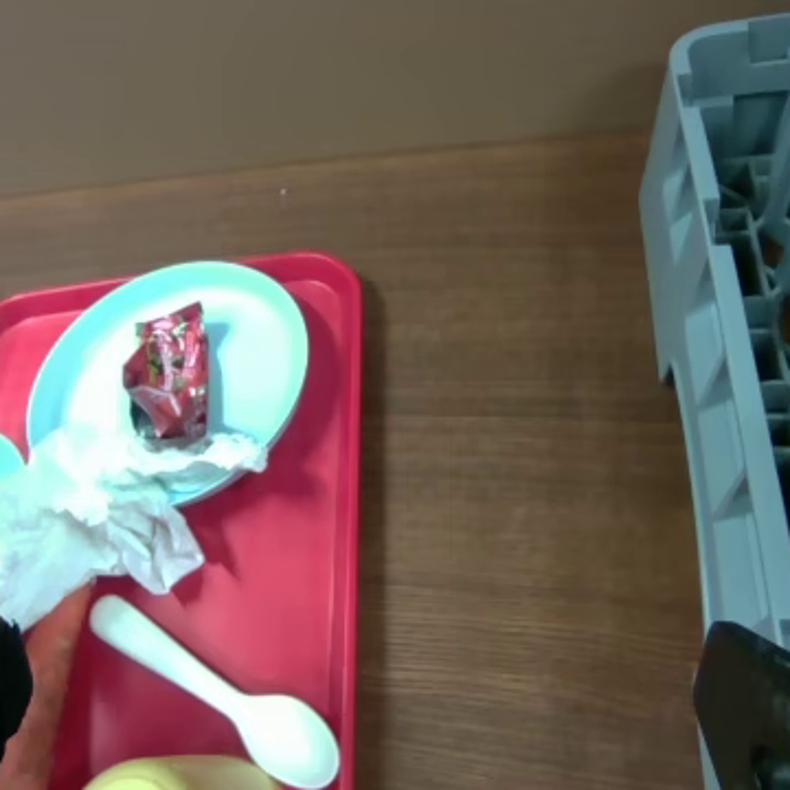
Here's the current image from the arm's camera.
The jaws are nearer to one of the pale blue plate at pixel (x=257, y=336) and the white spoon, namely the white spoon.
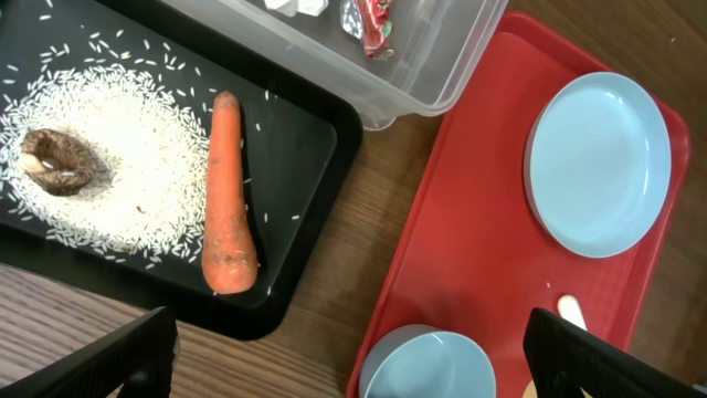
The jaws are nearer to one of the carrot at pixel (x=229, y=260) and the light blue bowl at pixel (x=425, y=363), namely the carrot.
